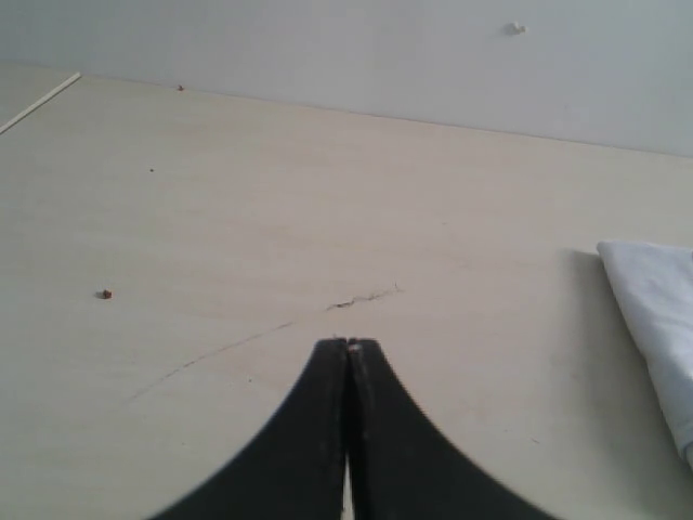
I'd like the distance from the camera to the surface at 430,111. Answer in cm.
66.4 cm
What's the range from the camera to the surface at 528,64? Answer in cm.
62.0 cm
Please tell me the depth of the surface at 204,83 as seen from the camera. Answer in cm.
66.6 cm
Camera-to-surface at 287,251 range? Answer in cm.
42.7 cm
